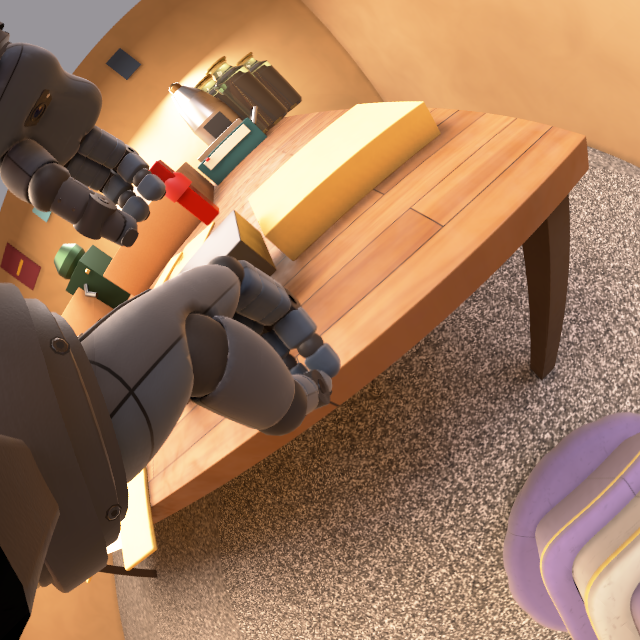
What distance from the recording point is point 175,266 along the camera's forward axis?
0.83 meters

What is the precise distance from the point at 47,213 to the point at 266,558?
3.25 m

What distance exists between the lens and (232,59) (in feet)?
5.40

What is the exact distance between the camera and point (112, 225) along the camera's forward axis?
106 millimetres

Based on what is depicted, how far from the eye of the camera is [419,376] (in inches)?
38.41

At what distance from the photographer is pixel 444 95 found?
1520 mm

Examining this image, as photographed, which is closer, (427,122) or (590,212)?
(427,122)

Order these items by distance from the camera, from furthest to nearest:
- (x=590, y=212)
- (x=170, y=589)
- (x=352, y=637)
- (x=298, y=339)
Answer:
1. (x=170, y=589)
2. (x=590, y=212)
3. (x=352, y=637)
4. (x=298, y=339)

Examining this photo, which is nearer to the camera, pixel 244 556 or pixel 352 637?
pixel 352 637

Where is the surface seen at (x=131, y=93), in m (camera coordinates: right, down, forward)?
(-1.588, -1.908, 1.513)

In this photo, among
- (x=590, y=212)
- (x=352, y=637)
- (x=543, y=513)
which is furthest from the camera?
(x=590, y=212)

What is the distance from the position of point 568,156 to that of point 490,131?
0.12 m

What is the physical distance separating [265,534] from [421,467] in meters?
0.75

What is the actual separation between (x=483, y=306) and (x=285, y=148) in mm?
885

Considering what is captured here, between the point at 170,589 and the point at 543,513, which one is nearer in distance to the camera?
the point at 543,513

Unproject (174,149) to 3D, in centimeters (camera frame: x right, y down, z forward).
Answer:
(-127.2, -149.0, 198.6)

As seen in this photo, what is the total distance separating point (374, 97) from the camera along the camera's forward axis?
2207mm

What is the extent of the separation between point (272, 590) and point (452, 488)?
86.9 cm

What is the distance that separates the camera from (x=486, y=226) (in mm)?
226

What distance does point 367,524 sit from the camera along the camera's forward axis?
2.615 feet

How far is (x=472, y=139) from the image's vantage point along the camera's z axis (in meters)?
0.29

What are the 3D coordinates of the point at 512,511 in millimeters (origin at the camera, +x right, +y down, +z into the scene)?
(465, 463, 476)

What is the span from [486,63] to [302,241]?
1.74 meters
